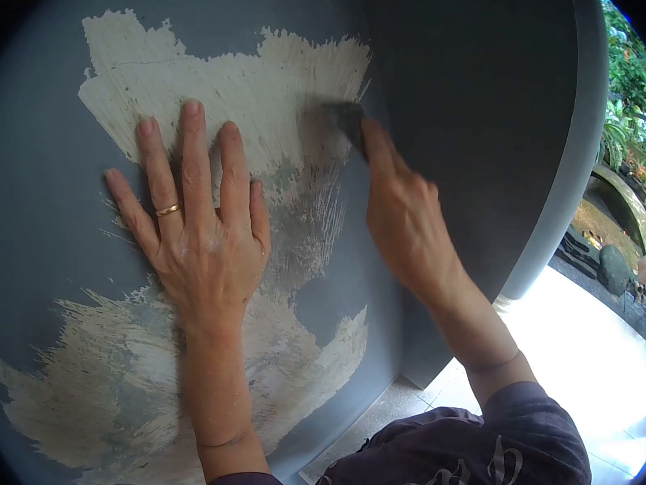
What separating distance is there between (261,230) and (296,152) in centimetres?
7.6

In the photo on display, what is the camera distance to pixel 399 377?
1404 millimetres

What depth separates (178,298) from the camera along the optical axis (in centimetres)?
15.8

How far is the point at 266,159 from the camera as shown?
0.627 ft

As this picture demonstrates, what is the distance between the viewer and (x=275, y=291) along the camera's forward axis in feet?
0.871

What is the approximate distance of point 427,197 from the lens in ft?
0.591

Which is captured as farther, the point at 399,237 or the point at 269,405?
the point at 269,405

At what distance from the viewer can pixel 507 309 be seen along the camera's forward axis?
1.303 m

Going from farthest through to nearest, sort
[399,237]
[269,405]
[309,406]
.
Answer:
1. [309,406]
2. [269,405]
3. [399,237]

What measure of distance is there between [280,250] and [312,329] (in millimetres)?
169

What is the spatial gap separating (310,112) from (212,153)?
0.094 m

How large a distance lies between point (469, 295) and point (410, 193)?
0.362 ft

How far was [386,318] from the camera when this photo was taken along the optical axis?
22.86 inches

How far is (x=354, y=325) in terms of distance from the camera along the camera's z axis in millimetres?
462

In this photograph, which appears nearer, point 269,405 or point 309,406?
point 269,405

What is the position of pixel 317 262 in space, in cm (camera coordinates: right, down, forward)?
(-0.6, 2.4, 29.6)

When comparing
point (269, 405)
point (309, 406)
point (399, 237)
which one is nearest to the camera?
point (399, 237)

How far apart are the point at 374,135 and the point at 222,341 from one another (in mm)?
215

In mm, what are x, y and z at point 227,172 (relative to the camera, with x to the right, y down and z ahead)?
(-59, -43, 140)

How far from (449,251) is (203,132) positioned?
20.2 centimetres

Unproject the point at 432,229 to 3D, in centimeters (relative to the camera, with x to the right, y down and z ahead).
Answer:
(8.5, -1.1, 18.1)

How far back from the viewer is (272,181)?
204 millimetres
